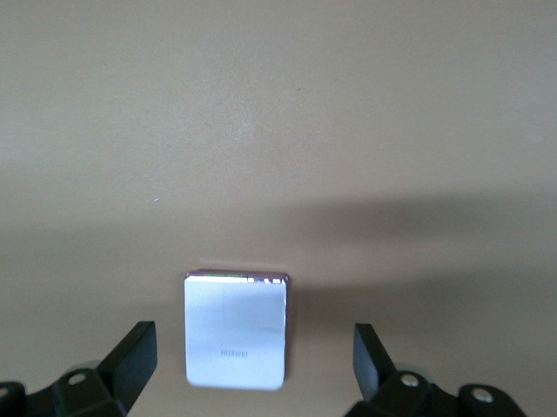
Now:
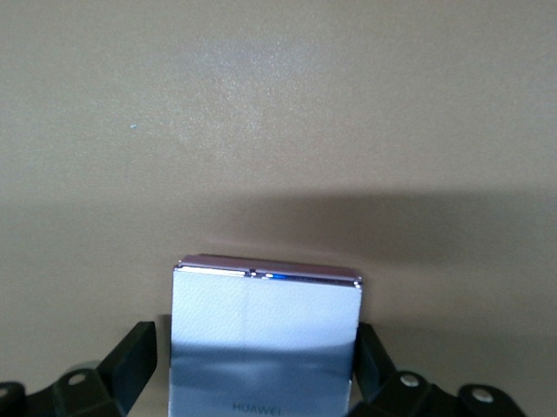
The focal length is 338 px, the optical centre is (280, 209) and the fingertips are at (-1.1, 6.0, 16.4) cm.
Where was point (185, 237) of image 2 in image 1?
[196, 248]
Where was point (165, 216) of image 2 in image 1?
[179, 229]
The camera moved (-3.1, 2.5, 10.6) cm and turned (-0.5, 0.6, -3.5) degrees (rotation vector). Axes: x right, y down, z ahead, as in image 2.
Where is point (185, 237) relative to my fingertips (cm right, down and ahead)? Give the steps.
Match in image 1: (196, 248)
Lens distortion: small
Without the rotation = (196, 248) rotated by (0.5, -0.6, 3.5) degrees = (190, 240)
Disparity in x = 190 - 185 = 5 px, too small to triangulate
Estimated depth ≈ 14.7 cm
Right of the camera = (x - centre x) · depth / focal length = (185 - 280) · 14.7 / 338 = -4.1 cm
Down from the camera = (y - centre y) · depth / focal length = (237 - 209) · 14.7 / 338 = 1.2 cm
Offset = (right, down, depth) - fingertips = (-4.1, 1.2, 14.7) - (-1.1, 6.0, 16.4) = (-3.0, -4.8, -1.7) cm
Is that point where the fingertips would close? no
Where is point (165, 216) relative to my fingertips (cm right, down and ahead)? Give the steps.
Match in image 1: (179, 229)
Lens distortion: small
Without the rotation = (179, 229) rotated by (0.5, -0.6, 3.5) degrees = (174, 220)
Disparity in x = 174 - 165 = 9 px, too small to triangulate
Estimated depth ≈ 14.7 cm
Right of the camera = (x - centre x) · depth / focal length = (165 - 280) · 14.7 / 338 = -5.0 cm
Down from the camera = (y - centre y) · depth / focal length = (216 - 209) · 14.7 / 338 = 0.3 cm
Offset = (right, down, depth) - fingertips = (-5.0, 0.3, 14.7) - (-1.1, 6.0, 16.4) = (-3.9, -5.7, -1.7) cm
Is that point where the fingertips would close? no
